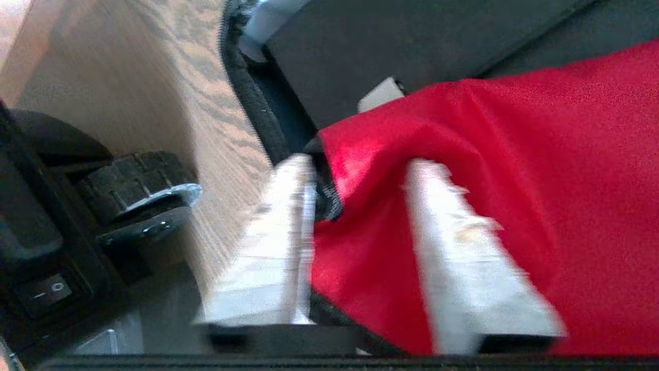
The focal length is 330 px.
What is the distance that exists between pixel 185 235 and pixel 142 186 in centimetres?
13.6

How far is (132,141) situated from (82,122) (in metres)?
0.122

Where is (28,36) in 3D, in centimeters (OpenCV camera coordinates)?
(-48.1, -23.9, 52.8)

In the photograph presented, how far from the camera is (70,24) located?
18.50 inches

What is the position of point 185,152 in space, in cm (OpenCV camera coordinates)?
(-18.2, -4.4, 41.6)

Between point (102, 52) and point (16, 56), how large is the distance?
0.246 m

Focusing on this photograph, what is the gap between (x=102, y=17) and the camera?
435 millimetres

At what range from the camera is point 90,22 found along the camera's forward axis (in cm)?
44.9

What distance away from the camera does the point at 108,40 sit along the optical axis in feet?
1.442

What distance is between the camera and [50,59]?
0.512 metres

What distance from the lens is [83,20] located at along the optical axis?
0.454 meters

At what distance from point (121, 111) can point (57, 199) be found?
0.227 m

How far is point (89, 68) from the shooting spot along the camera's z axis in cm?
47.0

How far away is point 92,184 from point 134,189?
0.119 feet

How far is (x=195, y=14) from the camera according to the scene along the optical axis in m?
0.377

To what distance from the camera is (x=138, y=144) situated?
451mm

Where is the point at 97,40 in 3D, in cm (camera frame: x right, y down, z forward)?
(-31.9, -19.9, 45.1)
